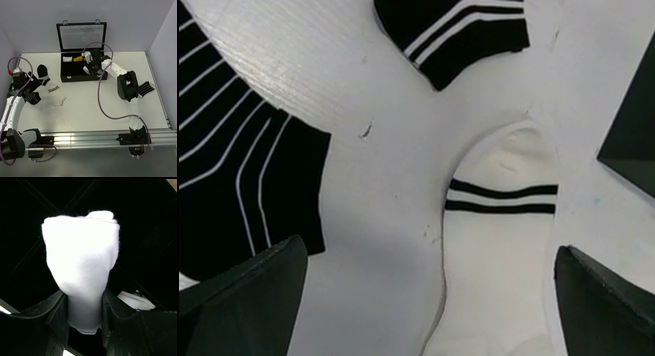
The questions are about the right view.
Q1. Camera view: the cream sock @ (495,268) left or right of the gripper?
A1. right

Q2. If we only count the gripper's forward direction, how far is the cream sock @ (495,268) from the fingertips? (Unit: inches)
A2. 3.3

